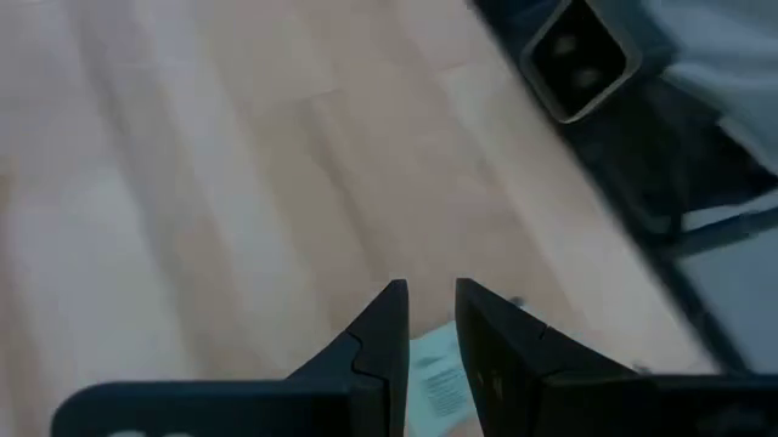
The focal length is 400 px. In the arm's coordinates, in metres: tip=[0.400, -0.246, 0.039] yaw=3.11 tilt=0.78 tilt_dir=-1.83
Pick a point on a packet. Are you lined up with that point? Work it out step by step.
Packet: pixel (433, 379)
Spot straight below the gripper: (396, 315)
Error right in the picture ≈ 0.013 m
Error up in the picture ≈ -0.022 m
Picture right, in the arm's axes = (cos(yaw), sin(yaw)) = (cos(3.11), sin(3.11)) = (-1.000, 0.032)
Picture up, in the arm's axes = (-sin(yaw), cos(yaw)) = (-0.032, -1.000)
Move = error right · picture right + error up · picture up = 0.013 · (-1.000, 0.032) + (-0.022) · (-0.032, -1.000) = (-0.012, 0.022) m
Target = tip + move = (0.400, -0.246) + (-0.012, 0.022) = (0.388, -0.224) m
Length of the move = √((-0.012)² + 0.022²) = 0.025 m
Lined up (within 0.02 m)? 0.025 ≥ 0.02, so no
